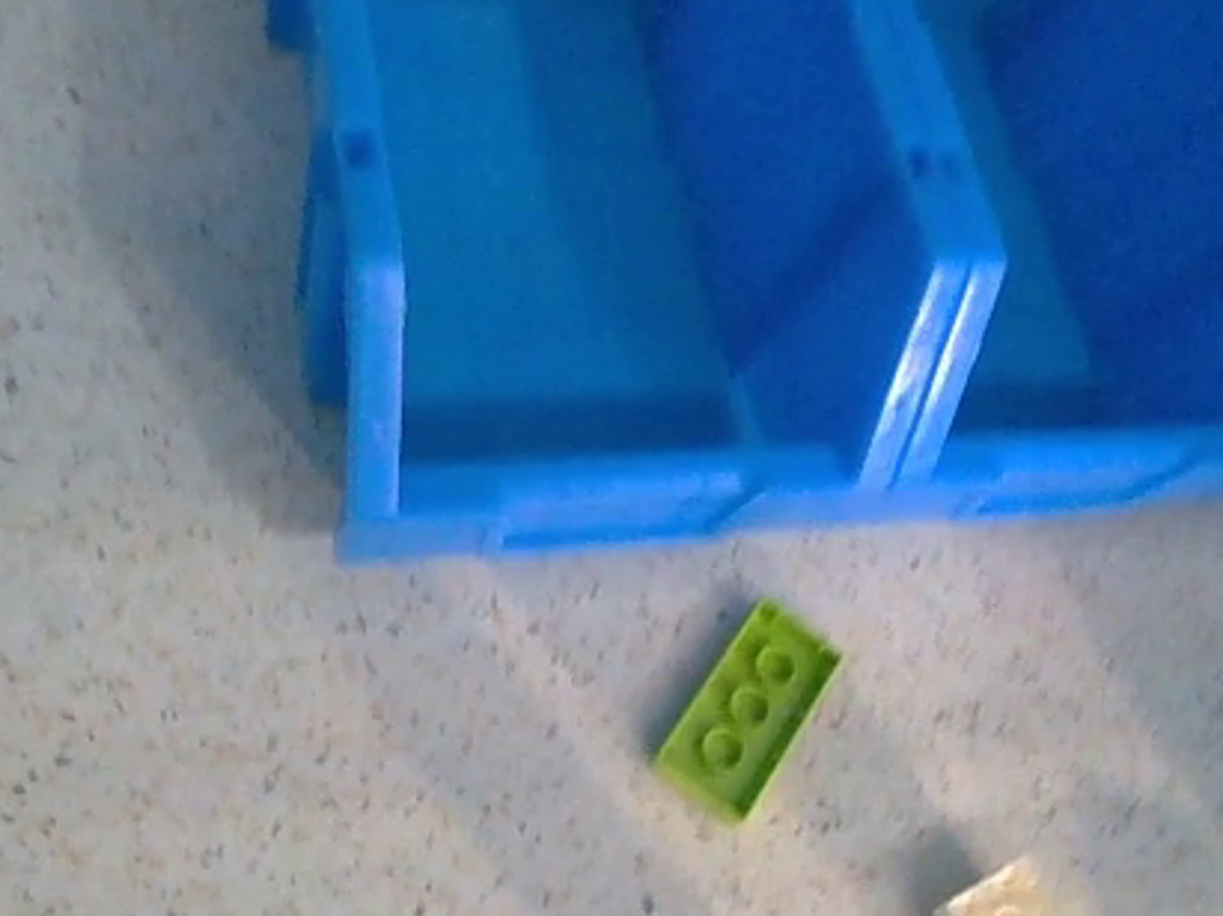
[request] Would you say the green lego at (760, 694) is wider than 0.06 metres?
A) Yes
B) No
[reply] B
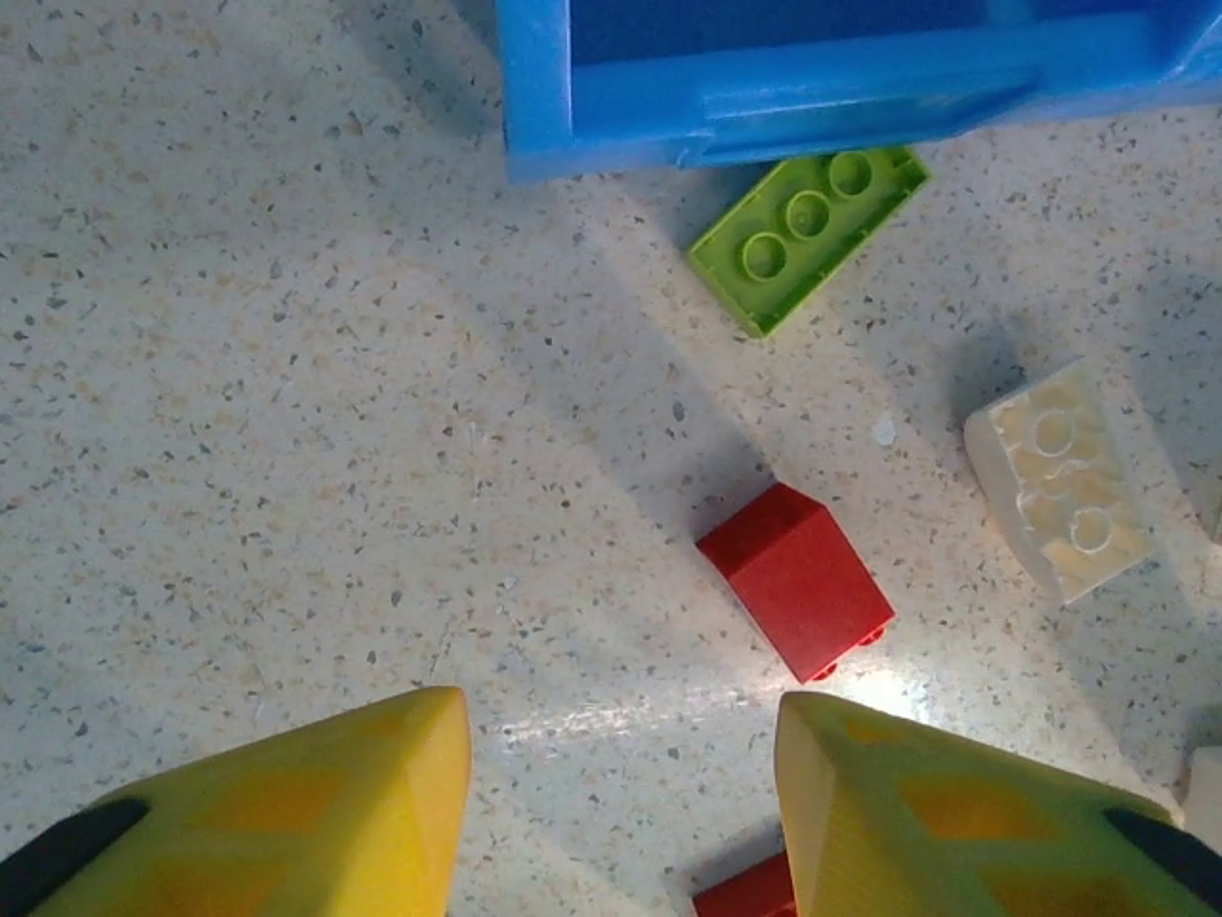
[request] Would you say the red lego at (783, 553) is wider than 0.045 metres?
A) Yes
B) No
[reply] B
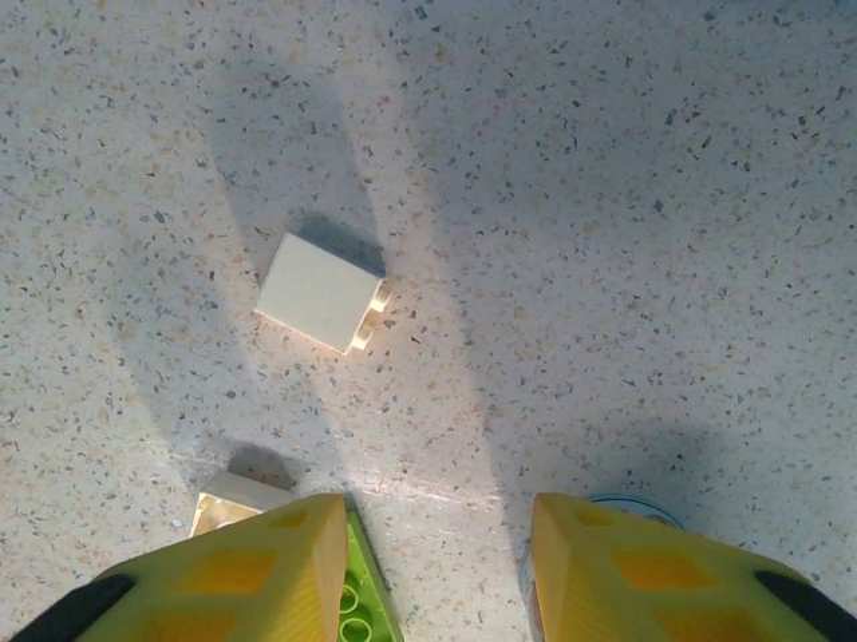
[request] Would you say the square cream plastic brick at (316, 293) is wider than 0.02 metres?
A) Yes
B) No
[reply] A
